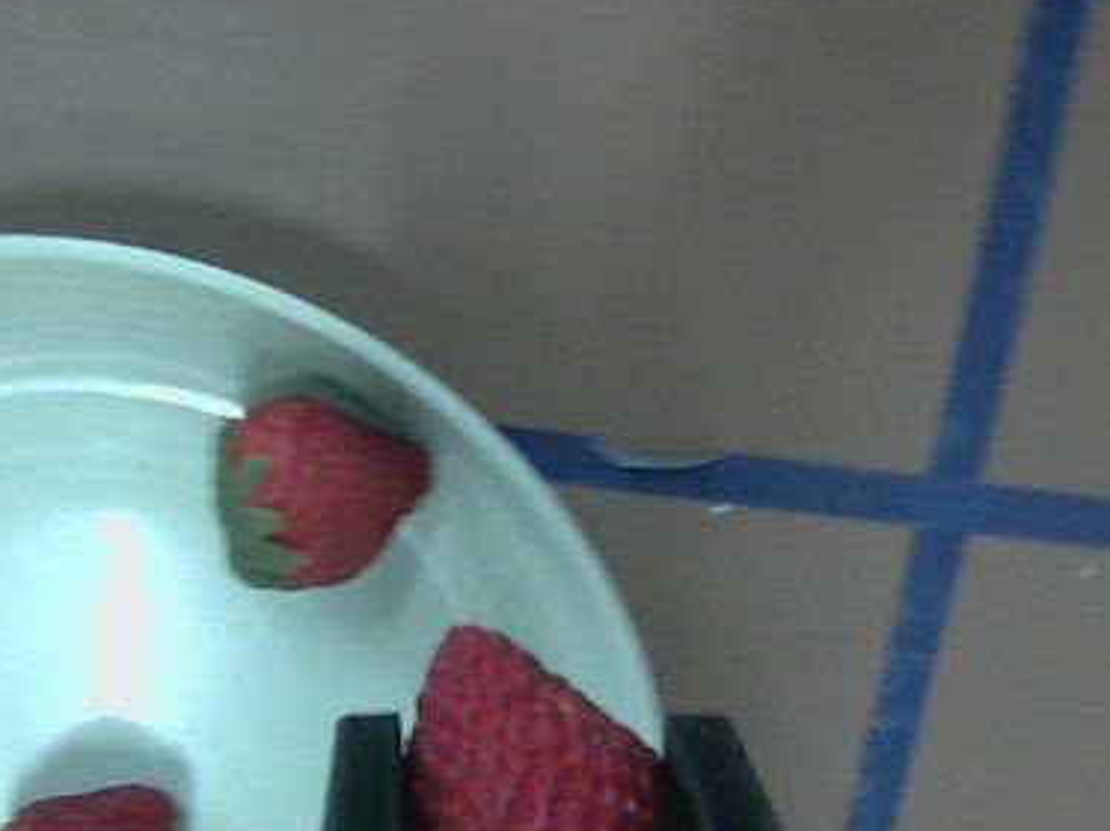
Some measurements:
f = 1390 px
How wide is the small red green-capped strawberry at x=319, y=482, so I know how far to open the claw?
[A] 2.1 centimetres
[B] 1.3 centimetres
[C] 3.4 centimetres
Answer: C
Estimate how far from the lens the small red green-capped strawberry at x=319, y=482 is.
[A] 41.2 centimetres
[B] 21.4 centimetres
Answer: B
